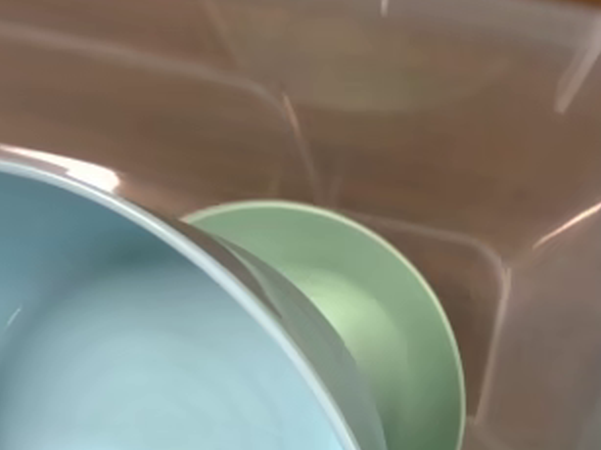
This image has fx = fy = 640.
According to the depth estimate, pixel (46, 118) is 10.8 in from the camera.
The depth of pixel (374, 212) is 9.9 in.
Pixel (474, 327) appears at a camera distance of 9.4 in.
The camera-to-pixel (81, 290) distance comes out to 5.3 in.
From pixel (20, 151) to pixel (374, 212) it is 5.6 in.
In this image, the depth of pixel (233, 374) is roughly 5.0 in.
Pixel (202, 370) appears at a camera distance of 5.0 in.
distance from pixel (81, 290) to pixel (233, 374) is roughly 1.4 in
